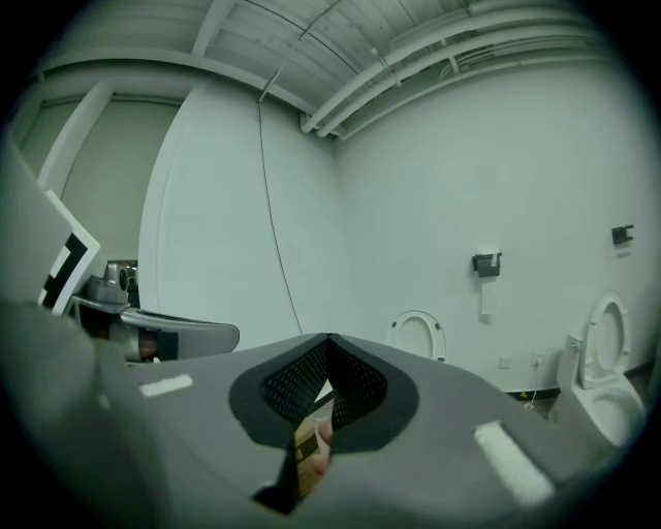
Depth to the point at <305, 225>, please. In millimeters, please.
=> About 1157 millimeters.
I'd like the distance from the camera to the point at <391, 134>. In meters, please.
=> It's about 1.090 meters away.
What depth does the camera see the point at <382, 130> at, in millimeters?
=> Looks like 1141 millimeters.
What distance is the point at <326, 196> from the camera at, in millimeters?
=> About 1365 millimeters from the camera.
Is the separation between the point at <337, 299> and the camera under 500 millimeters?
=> No
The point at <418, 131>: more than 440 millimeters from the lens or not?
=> Yes
